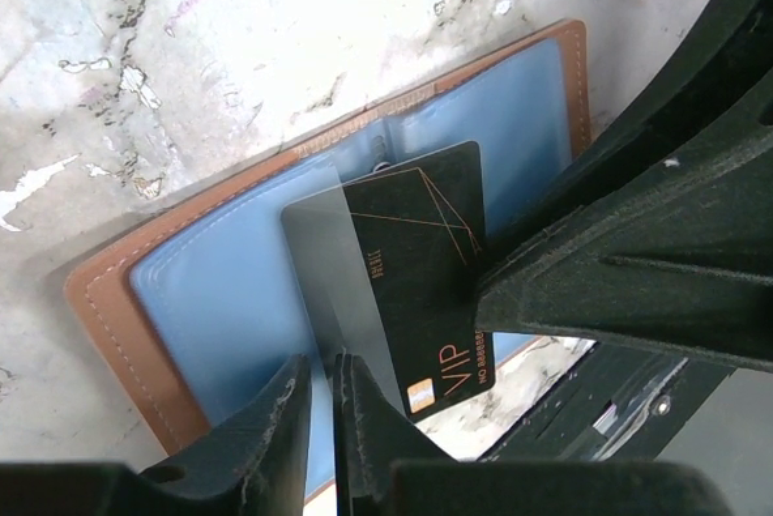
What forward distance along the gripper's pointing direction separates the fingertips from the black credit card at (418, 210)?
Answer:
0.03 meters.
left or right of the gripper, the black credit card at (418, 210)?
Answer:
Right.
